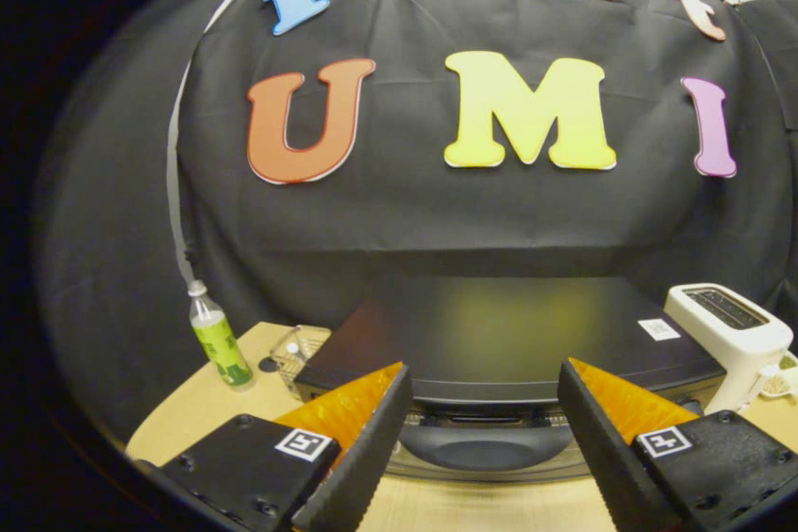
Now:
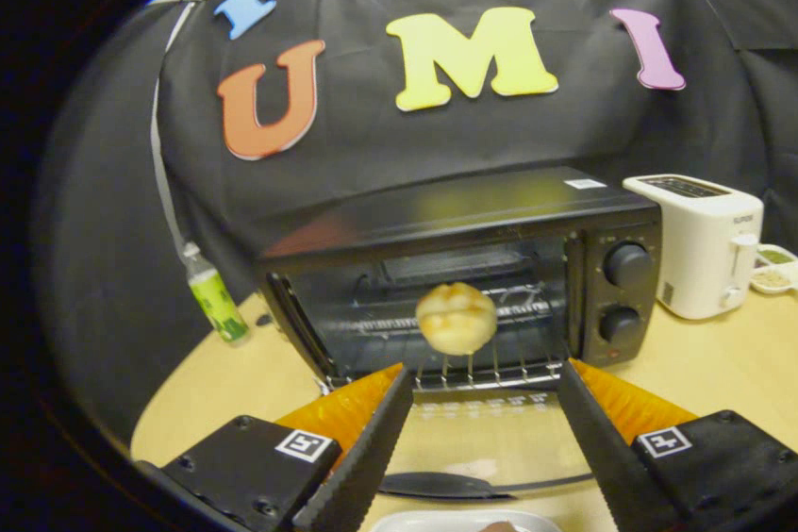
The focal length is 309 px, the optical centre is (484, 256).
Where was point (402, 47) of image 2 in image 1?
[460, 88]
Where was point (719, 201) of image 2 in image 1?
[757, 334]
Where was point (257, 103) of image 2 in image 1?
[290, 119]
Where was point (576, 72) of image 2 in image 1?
[636, 149]
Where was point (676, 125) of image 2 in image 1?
[717, 214]
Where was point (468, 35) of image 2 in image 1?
[533, 87]
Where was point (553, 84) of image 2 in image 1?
[611, 161]
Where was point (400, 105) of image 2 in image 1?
[448, 158]
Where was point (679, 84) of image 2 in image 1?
[731, 171]
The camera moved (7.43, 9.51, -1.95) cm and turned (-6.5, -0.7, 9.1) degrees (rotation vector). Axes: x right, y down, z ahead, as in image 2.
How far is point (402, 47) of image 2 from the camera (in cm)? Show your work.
In image 1: (460, 88)
Lens distortion: too large to triangulate
Depth by eye ≈ 50.4 cm
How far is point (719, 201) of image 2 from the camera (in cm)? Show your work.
In image 1: (757, 334)
Lens distortion: too large to triangulate
Depth by eye ≈ 26.3 cm
